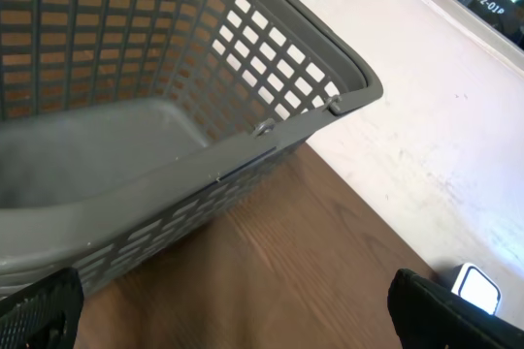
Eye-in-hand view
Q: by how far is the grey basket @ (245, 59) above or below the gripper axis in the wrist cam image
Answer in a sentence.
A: The gripper's vertical error to the grey basket @ (245, 59), expressed in its own frame, is 0.024m up.
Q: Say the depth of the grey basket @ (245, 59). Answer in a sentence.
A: The grey basket @ (245, 59) has a depth from the camera of 0.435m.
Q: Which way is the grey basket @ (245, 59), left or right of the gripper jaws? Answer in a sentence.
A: From the hand's current position, the grey basket @ (245, 59) is to the right.
